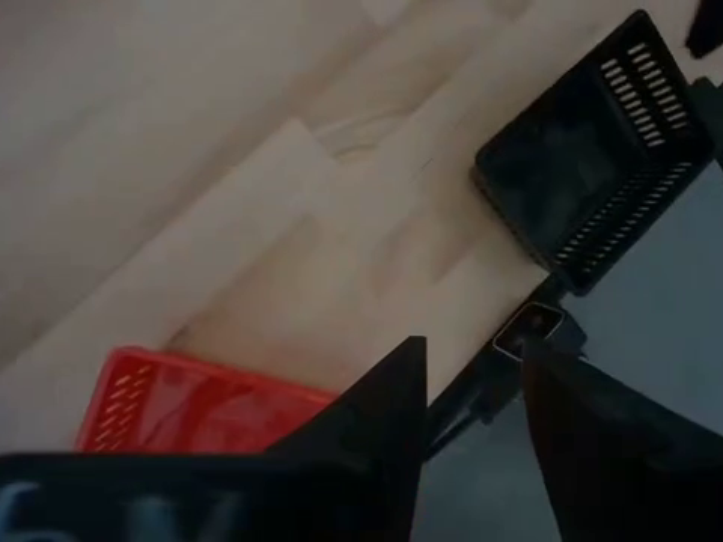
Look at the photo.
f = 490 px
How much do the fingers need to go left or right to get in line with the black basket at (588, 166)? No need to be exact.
4 in right
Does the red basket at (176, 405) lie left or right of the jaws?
left
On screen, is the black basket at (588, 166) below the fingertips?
no
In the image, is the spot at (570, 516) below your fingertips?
yes
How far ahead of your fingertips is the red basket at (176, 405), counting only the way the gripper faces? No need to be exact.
5 in
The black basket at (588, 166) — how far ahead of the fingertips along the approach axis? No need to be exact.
10 in
